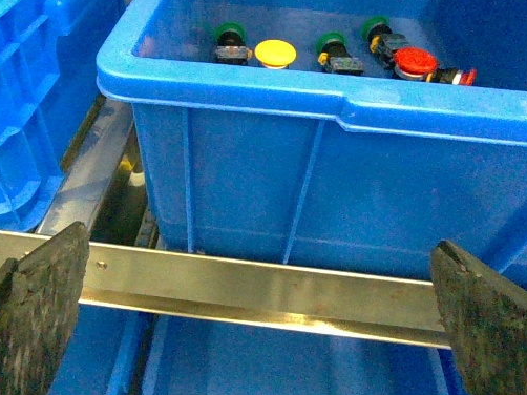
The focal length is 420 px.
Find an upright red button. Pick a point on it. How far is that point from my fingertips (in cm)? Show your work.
Where the fingertips would meet: pixel (258, 239), depth ≈ 10.2 cm
Upright red button: pixel (415, 63), depth ≈ 47.1 cm
Ahead = object depth - fingertip depth = 47.1 - 10.2 = 36.9 cm
Right of the fingertips ≈ 20.9 cm
Down from the fingertips ≈ -12.0 cm
Straight-line distance = √(ahead² + right² + down²) = √(36.9² + 20.9² + (-12.0)²) = 44.1 cm
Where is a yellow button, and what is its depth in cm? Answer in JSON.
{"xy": [274, 52], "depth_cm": 45.4}
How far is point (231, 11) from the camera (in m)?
0.633
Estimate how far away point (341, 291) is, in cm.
27.6
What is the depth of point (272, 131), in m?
0.208
